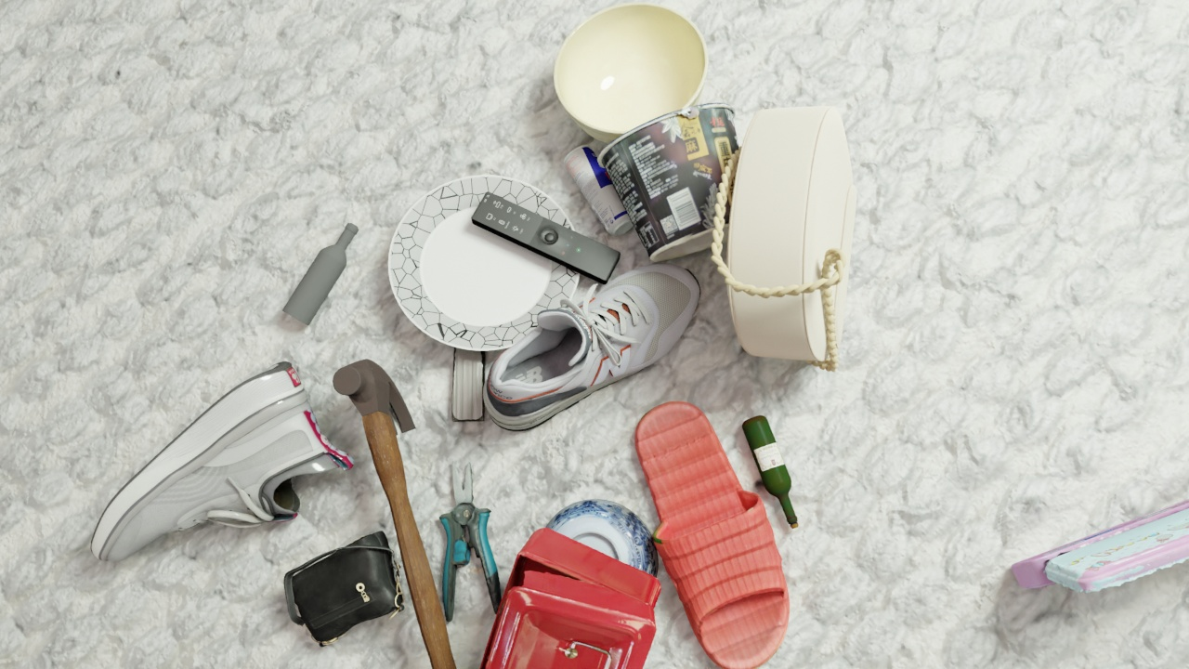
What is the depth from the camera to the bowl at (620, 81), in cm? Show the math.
Edges: (557, 97), (699, 33)
Real span across the line of sight ~ 15.6 cm
Span in the image = sqrt((699 - 557)**2 + (97 - 33)**2) = 156 px
Focal length ~ 850 px
Depth = focal length * real span / span in the image = 850 * 15.6 / 156 = 85.0 cm
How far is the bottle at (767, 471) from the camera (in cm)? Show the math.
Edges: (752, 417), (794, 527)
Real span across the line of sight ~ 10.9 cm
Span in the image = sqrt((794 - 752)**2 + (527 - 417)**2) = 118 px
Depth = focal length * real span / span in the image = 850 * 10.9 / 118 = 78.5 cm
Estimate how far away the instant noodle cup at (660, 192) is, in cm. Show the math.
Edges: (668, 114), (668, 259)
Real span across the line of sight ~ 13.7 cm
Span in the image = 259 - 114 = 145 px
Depth = focal length * real span / span in the image = 850 * 13.7 / 145 = 80.3 cm
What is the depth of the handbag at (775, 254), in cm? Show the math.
Edges: (797, 107), (769, 358)
Real span across the line of sight ~ 21.7 cm
Span in the image = sqrt((797 - 769)**2 + (358 - 107)**2) = 253 px
Depth = focal length * real span / span in the image = 850 * 21.7 / 253 = 72.9 cm
